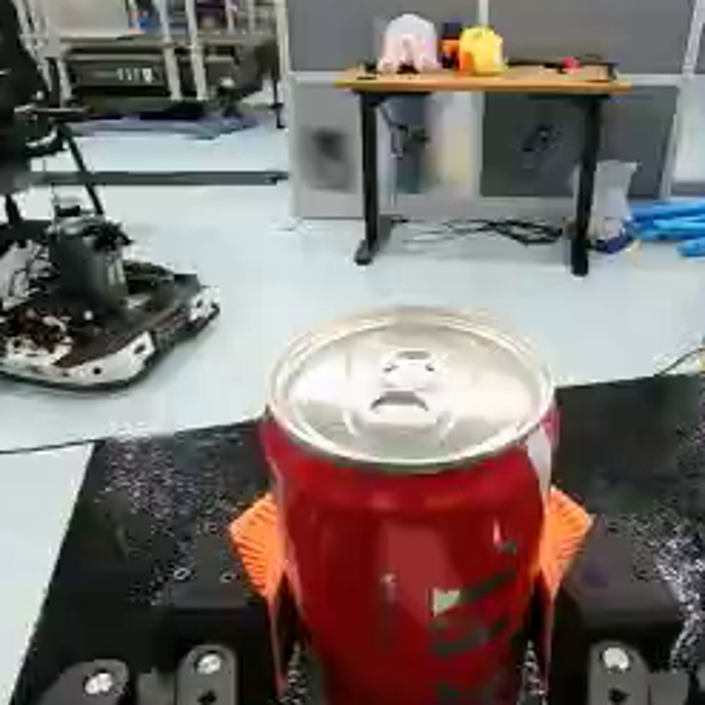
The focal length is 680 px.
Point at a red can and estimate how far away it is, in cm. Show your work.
Location: (409, 432)
Endpoints: (284, 529), (536, 565)
Span in pixels = √((536 − 284)² + (565 − 529)²) = 255 px
True span ≈ 4.9 cm
Distance = focal length × true span / span in pixels = 680 × 4.9 / 255 = 13.1 cm
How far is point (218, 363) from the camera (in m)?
2.08
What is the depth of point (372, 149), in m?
2.67
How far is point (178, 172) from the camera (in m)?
4.03
